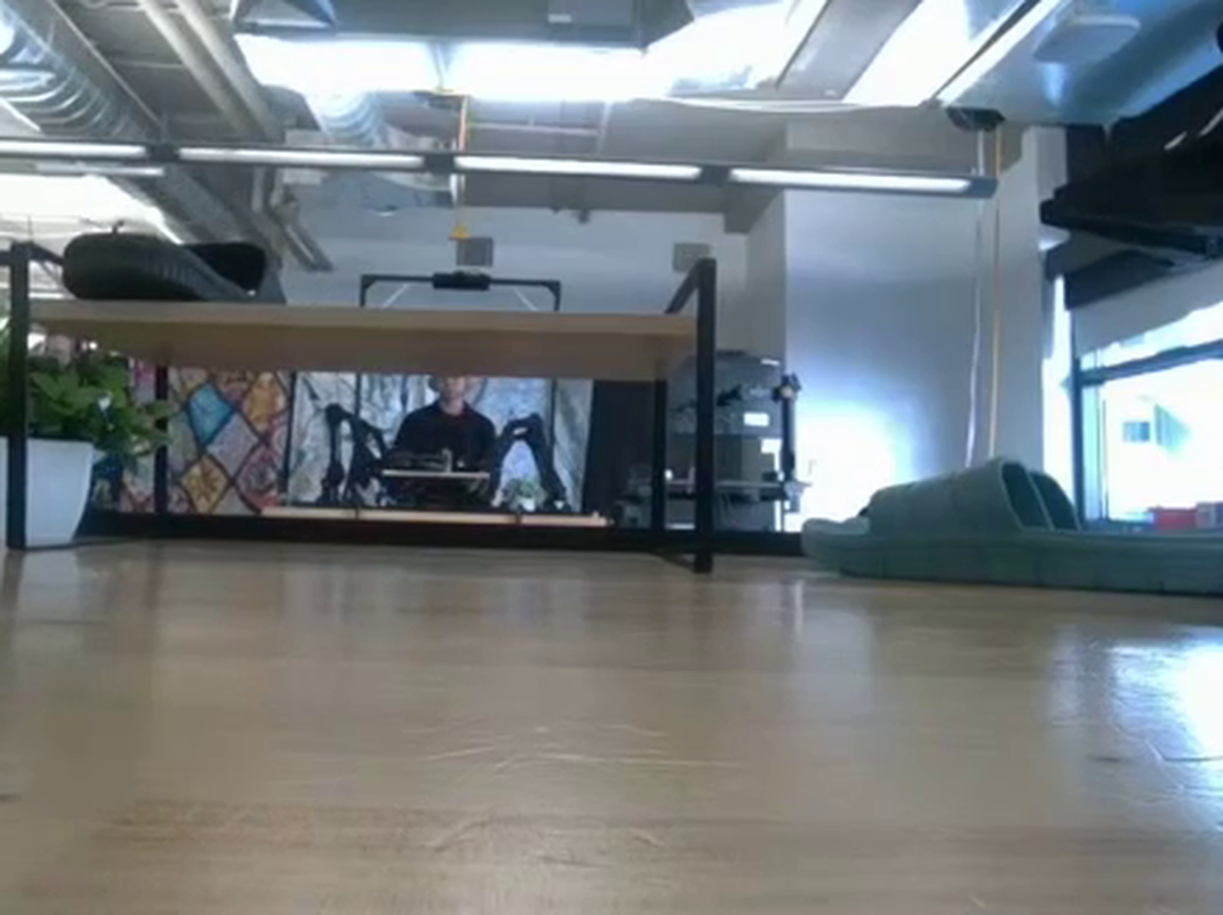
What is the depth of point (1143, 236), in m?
0.424
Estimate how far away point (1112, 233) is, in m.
0.426
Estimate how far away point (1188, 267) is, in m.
0.457
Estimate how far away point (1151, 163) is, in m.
0.387
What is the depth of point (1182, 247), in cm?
42.2
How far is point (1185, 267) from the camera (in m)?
0.458
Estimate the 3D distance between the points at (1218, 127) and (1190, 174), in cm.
2.0
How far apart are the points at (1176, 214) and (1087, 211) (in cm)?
3.3
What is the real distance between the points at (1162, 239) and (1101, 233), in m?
0.027
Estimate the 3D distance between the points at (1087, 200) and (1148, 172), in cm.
2.4
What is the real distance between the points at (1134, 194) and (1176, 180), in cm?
1.6
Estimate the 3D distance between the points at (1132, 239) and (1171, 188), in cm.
4.4
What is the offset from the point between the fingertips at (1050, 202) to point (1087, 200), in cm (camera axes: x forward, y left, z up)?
-2.0, -0.4, -0.3
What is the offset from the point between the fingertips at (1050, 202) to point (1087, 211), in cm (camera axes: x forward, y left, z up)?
-2.0, -0.5, -0.8
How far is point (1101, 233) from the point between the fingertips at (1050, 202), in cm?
3.2
